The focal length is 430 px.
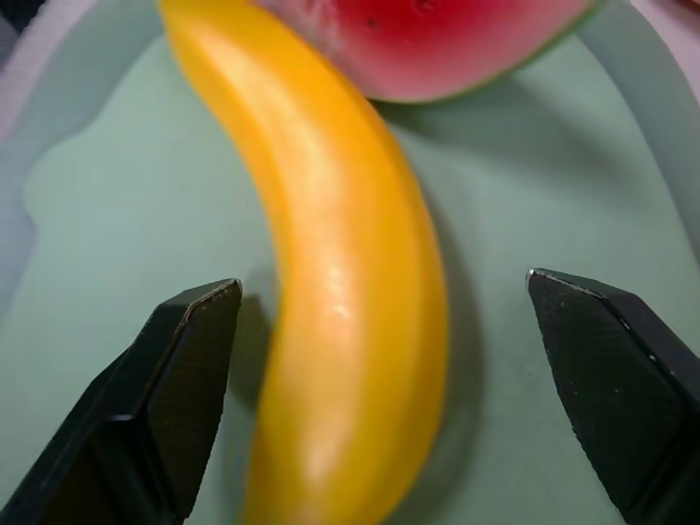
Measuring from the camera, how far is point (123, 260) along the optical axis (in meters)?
0.116

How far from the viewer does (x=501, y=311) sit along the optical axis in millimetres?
106

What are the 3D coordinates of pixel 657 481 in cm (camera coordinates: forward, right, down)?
(6.3, 4.6, 3.2)

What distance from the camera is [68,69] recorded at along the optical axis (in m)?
0.149

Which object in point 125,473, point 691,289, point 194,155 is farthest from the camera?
point 194,155

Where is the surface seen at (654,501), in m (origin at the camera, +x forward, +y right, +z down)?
(0.063, 0.046, 0.036)

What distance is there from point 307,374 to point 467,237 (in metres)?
0.060

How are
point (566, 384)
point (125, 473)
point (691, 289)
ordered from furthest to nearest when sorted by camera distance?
point (691, 289)
point (566, 384)
point (125, 473)

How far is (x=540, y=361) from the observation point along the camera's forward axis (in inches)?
3.95

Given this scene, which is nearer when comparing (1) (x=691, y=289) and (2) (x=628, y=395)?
(2) (x=628, y=395)

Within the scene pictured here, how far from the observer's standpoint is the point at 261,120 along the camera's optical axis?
0.334 ft

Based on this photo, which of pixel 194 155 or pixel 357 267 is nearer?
pixel 357 267

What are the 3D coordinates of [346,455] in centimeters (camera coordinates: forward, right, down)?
(7.2, 0.0, 3.2)

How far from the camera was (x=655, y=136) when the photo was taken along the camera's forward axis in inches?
5.04

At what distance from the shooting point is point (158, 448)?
6.1 cm

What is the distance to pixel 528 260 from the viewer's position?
0.366 feet

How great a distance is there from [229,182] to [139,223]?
2.8 centimetres

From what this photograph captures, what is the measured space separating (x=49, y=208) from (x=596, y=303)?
143mm

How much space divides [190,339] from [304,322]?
0.021 meters

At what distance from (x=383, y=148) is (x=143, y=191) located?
2.88 inches

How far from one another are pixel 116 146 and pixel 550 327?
0.132 metres

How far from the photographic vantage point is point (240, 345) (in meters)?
0.105

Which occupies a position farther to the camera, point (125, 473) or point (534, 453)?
point (534, 453)
